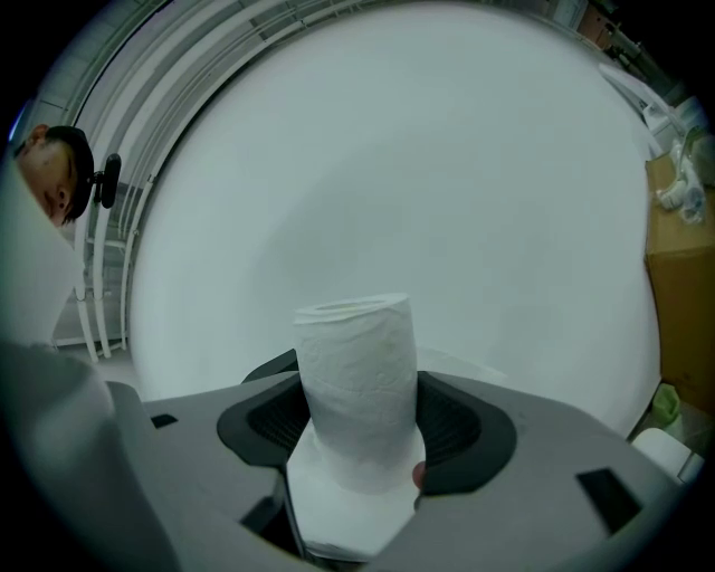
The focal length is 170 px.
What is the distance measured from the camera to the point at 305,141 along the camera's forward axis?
0.930 ft

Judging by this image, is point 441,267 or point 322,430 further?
point 441,267

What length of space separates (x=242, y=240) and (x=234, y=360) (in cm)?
27.1

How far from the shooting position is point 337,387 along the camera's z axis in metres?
0.08

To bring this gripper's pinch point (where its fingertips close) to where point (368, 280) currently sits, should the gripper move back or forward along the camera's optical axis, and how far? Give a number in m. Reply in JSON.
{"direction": "forward", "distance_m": 0.139}

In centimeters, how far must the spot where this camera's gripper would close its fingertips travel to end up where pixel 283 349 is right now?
22.7

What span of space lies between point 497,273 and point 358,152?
0.989ft

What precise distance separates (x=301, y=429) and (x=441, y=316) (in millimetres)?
209

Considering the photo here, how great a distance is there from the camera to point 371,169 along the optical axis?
24.8cm

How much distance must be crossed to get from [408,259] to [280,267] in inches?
8.49

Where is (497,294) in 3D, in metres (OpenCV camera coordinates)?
(0.196, 0.012, 0.200)

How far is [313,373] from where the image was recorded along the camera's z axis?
83 mm

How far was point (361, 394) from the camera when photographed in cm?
7.9

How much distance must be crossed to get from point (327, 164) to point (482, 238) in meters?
0.29

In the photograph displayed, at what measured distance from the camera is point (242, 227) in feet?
1.03

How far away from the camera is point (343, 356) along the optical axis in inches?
3.10

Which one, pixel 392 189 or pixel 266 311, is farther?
pixel 266 311

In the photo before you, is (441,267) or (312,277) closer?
(441,267)

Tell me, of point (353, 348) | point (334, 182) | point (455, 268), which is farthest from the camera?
point (334, 182)

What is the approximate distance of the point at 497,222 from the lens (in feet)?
0.66

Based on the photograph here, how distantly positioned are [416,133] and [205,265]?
1.856ft

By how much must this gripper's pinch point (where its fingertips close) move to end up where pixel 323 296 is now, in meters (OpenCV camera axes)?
(-0.050, -0.036, 0.156)

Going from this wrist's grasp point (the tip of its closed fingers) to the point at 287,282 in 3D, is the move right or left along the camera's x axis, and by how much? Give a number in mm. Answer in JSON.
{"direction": "left", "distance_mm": 118}

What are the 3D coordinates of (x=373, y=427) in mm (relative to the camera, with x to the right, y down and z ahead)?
(8, 82, 81)

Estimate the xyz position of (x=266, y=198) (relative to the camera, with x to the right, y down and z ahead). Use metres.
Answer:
(-0.192, -0.181, 0.300)

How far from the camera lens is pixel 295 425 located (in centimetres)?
7.9

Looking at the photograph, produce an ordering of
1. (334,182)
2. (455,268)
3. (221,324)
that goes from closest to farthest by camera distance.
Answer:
1. (455,268)
2. (334,182)
3. (221,324)
